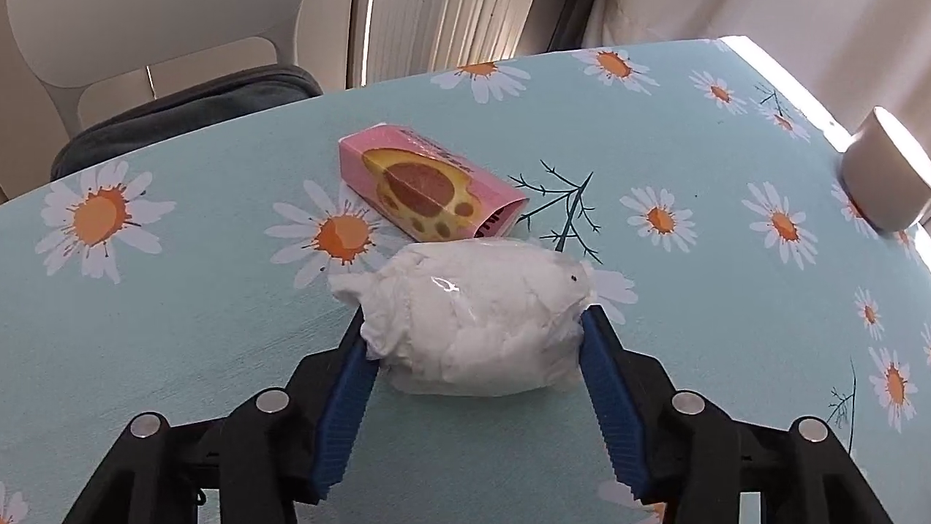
**Is the wad's width under 12 centimetres?**
yes

**Need depth of the wad from the camera. Give it in centimeters. No need to be exact.**
Around 11 centimetres.

**So how far away from us is the desk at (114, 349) in this picture in centimeters? No need to be exact.**
Roughly 10 centimetres from the viewpoint.

**Please give distance of the desk from the wad at (472, 316). Give it in centimeters. No need to be exact.**
Estimated: 12 centimetres.

